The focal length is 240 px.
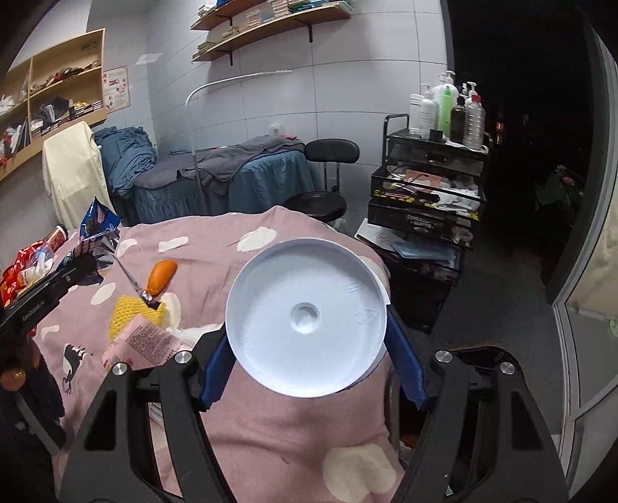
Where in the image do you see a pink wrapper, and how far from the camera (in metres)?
(142, 344), 0.206 metres

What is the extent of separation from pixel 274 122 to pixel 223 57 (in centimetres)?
76.8

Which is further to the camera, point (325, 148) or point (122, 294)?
point (325, 148)

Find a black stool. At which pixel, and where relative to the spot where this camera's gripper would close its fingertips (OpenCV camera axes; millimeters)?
(320, 201), offset (33, -278, 1046)

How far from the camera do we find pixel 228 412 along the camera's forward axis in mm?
161

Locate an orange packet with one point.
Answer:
(162, 277)

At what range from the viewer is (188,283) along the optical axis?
31.6 cm

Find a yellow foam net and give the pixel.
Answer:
(131, 313)

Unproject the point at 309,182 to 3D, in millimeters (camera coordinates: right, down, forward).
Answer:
(-23, -382, 1310)

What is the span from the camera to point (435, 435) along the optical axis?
4.0 centimetres

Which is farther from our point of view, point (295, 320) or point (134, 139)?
point (134, 139)

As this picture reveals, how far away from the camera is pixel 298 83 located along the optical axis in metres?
1.162

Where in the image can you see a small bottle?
[32, 273]

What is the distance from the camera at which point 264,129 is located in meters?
1.462

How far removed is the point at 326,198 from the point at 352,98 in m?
0.578

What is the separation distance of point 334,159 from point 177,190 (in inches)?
33.06

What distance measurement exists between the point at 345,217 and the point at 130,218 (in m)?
1.809

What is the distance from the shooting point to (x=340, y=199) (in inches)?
46.38

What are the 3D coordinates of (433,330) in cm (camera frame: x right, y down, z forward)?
(57.8, 38.4, 99.3)

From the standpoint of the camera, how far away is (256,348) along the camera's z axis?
0.287 ft

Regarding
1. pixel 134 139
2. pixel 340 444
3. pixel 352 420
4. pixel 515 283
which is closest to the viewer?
pixel 340 444

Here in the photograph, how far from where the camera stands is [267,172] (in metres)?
1.011

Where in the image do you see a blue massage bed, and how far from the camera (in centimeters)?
(265, 183), 101.7 centimeters
